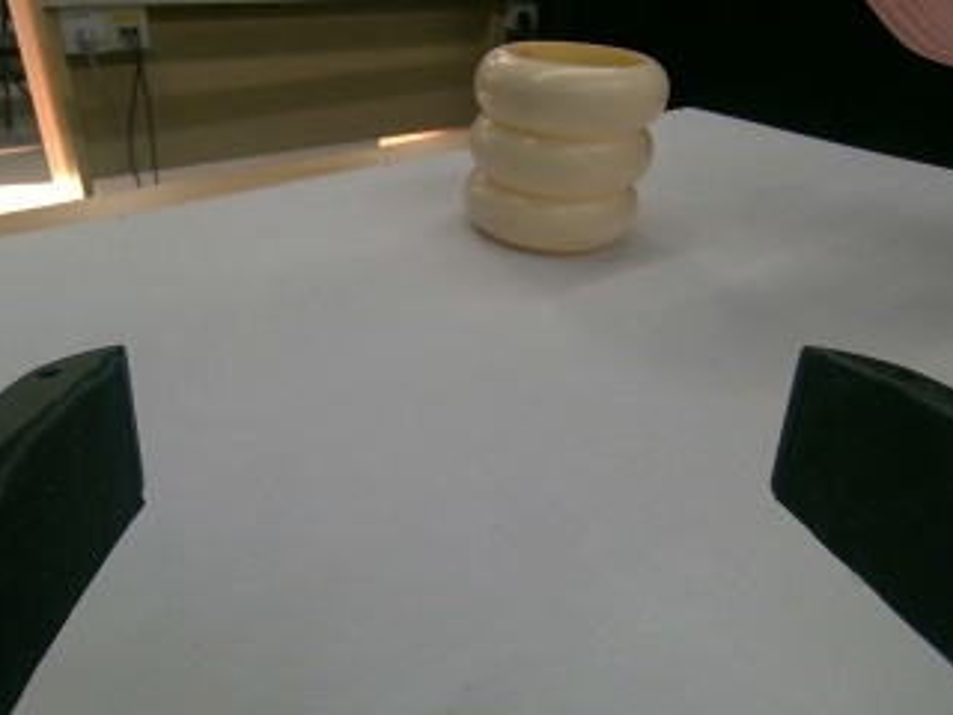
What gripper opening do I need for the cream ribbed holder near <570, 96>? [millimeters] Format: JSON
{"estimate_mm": 97}
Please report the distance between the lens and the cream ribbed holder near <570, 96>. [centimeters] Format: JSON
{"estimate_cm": 31.9}
